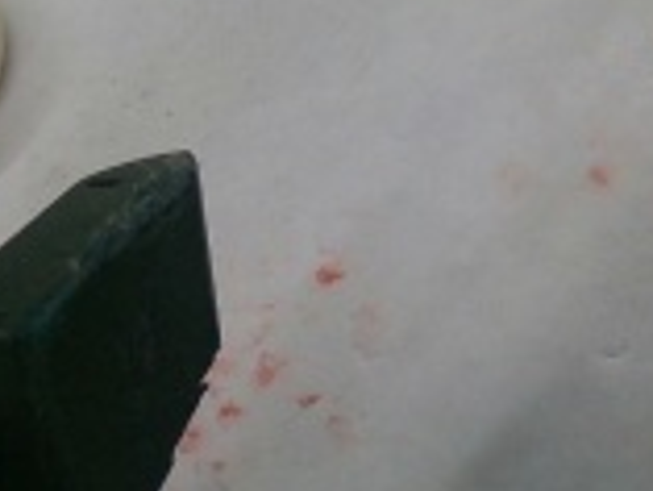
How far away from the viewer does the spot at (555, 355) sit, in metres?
0.124 metres.

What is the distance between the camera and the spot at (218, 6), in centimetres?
19.1 centimetres.

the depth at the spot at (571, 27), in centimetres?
15.2 centimetres.

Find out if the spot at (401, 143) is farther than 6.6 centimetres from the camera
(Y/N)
Y.

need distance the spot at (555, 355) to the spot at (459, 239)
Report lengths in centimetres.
2.6 centimetres.

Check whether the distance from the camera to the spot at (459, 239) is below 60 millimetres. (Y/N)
N.

